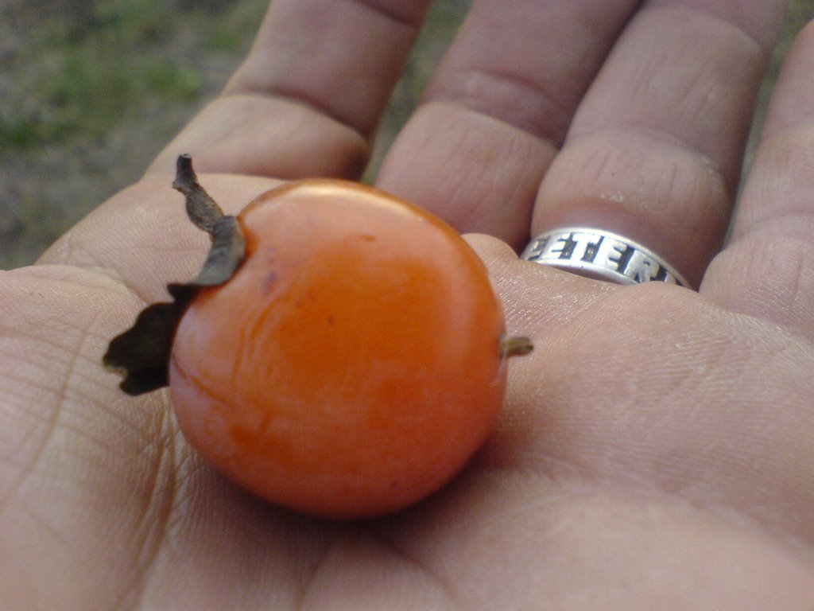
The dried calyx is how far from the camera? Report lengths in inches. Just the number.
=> 4.6
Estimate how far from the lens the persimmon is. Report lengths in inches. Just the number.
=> 4.3
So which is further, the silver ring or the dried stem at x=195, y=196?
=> silver ring
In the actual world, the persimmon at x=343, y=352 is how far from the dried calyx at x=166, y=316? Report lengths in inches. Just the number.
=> 0.8
